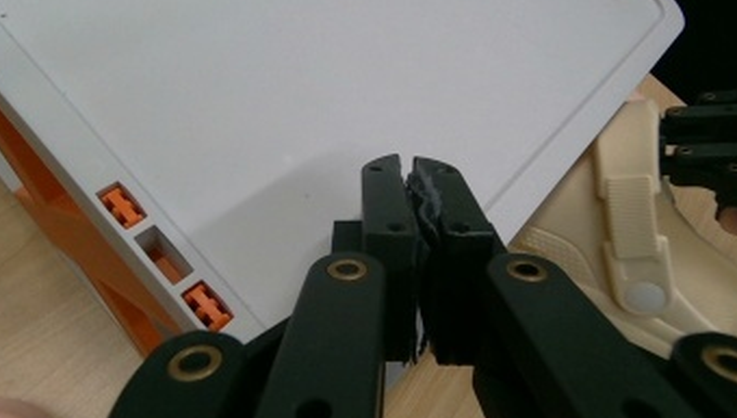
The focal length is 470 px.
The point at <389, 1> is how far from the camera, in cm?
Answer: Approximately 14.9 centimetres.
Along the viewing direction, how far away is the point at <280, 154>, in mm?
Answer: Estimated at 110 millimetres.
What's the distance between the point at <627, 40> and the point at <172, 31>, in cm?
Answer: Estimated: 16.8 centimetres.
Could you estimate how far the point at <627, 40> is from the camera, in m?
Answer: It's 0.185 metres away.
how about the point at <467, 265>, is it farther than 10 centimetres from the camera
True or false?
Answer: False.
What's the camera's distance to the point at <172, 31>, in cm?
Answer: Roughly 11.6 centimetres.
